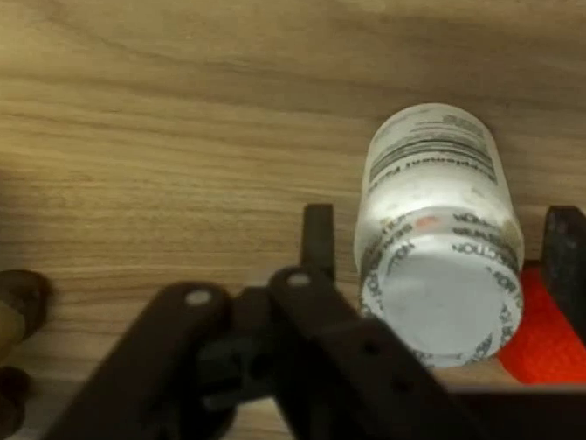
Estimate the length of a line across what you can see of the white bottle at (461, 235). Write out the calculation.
Real size ≈ 4.3 cm
Edges: (355, 235), (521, 235)
Size in pixels = 521 - 355 = 166 px
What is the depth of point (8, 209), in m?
0.263
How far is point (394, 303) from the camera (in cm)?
15.6
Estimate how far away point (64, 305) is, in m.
0.281
